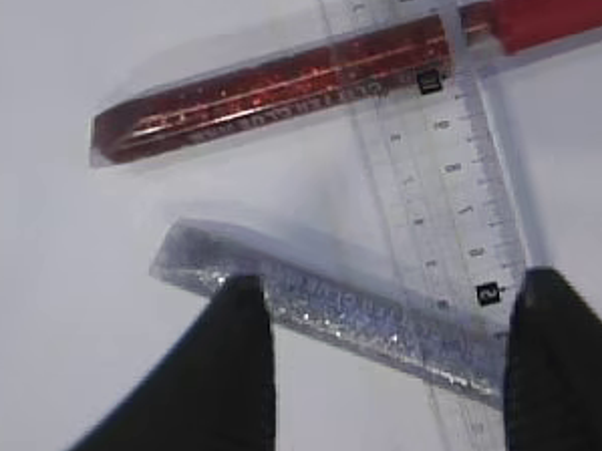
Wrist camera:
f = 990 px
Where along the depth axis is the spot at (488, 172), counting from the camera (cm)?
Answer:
23.3 cm
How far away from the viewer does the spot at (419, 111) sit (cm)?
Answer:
23.0 cm
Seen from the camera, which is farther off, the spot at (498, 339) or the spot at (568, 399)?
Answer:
the spot at (498, 339)
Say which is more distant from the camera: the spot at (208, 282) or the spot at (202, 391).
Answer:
the spot at (208, 282)
